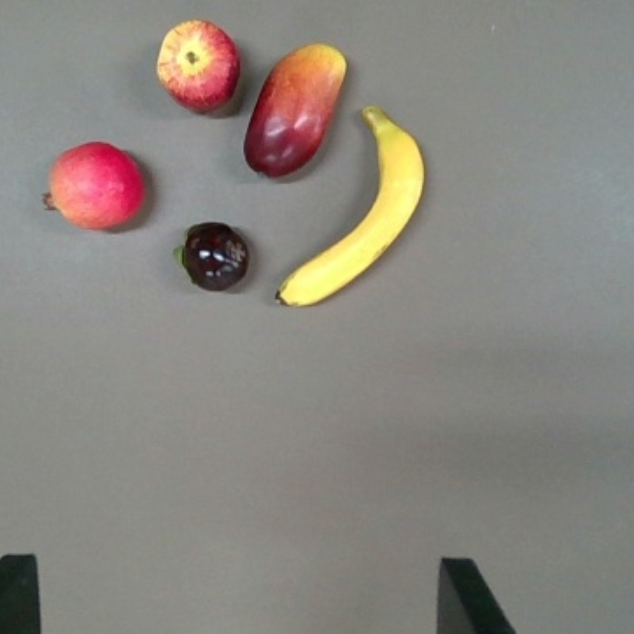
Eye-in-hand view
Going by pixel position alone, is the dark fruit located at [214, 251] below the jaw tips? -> No.
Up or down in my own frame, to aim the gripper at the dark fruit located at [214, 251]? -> The gripper should go up.
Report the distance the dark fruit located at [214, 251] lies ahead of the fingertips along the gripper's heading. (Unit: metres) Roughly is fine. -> 0.43 metres more.
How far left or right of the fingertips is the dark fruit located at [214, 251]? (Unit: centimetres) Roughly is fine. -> About 5 centimetres left, I think.
